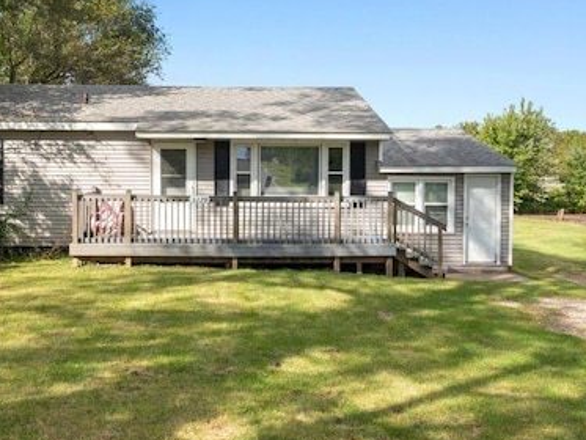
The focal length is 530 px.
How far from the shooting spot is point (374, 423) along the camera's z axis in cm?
407

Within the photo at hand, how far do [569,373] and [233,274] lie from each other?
5.56 m

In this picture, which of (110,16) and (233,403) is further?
(110,16)

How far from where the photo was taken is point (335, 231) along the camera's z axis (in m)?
10.8

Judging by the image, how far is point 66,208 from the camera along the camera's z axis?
38.2 feet

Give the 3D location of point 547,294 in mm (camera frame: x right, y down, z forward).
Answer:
(4486, 1309, 10057)

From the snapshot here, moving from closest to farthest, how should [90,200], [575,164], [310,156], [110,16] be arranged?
[90,200] < [310,156] < [110,16] < [575,164]

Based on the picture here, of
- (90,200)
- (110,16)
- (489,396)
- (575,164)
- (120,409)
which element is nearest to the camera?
(120,409)

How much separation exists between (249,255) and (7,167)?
5.96 metres

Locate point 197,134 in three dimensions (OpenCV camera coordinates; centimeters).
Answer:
(-211, -187, 1129)

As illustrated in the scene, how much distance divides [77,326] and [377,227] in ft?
22.9

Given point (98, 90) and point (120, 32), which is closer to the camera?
point (98, 90)

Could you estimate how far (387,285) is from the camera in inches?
372

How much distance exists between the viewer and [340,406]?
4.34 m

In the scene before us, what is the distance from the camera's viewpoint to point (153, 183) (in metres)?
11.9

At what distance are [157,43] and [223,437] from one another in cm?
2971

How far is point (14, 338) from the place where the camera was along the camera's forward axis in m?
5.50

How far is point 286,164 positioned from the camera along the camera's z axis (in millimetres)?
12237

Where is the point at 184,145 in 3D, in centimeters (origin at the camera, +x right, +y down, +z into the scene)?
(-251, -172, 1188)

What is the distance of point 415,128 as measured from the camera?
16.8 meters

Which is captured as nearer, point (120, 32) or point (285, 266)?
point (285, 266)

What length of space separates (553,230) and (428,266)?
16.4 m

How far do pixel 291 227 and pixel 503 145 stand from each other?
81.5ft
